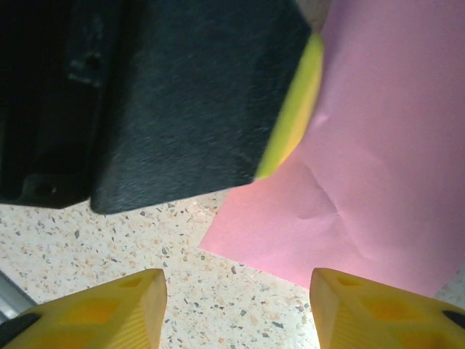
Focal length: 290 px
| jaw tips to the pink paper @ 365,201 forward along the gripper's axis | 0.04 metres |
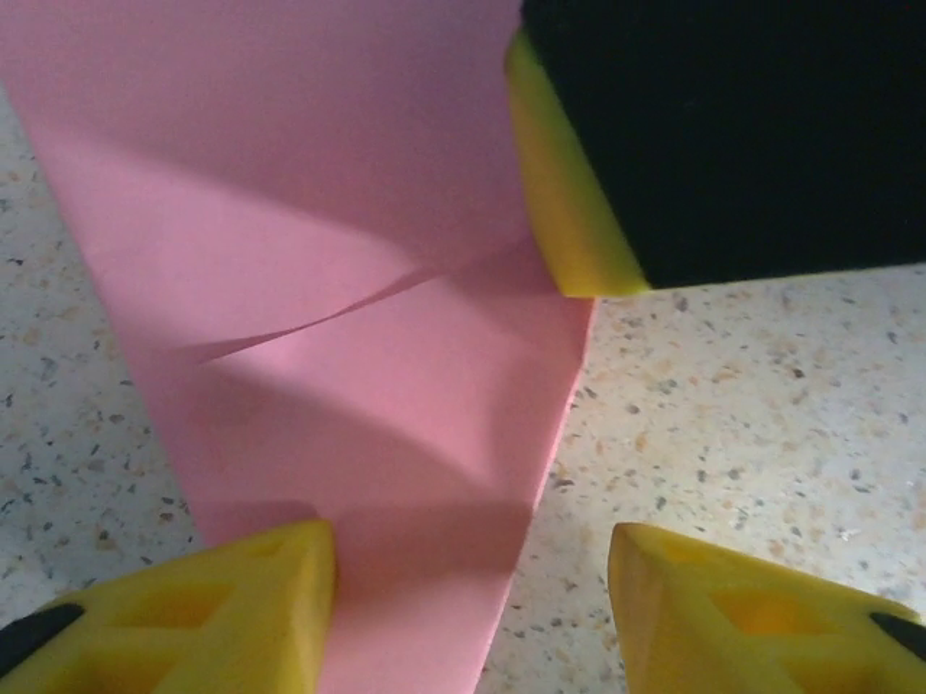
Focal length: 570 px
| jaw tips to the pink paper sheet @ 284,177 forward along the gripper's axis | 0.06 metres |
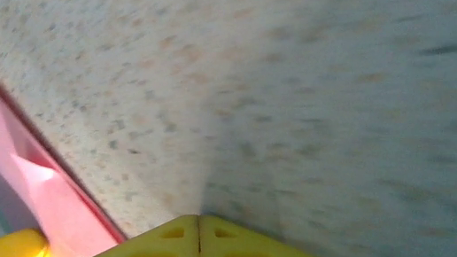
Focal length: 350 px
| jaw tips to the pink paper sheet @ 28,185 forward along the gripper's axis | 0.07 metres |
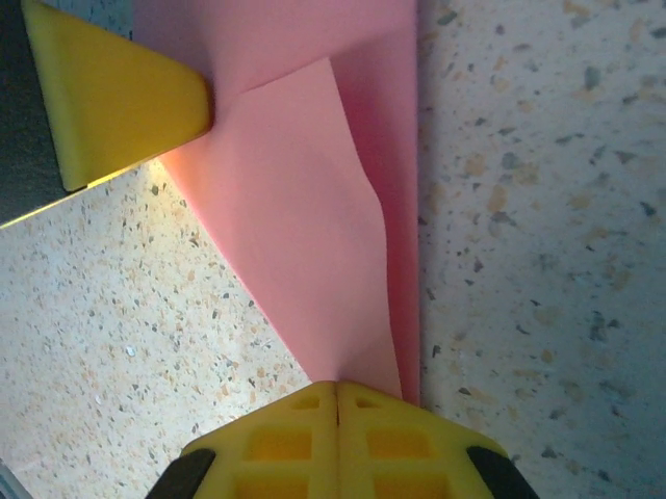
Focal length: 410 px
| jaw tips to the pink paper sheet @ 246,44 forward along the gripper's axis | 0.04 metres |
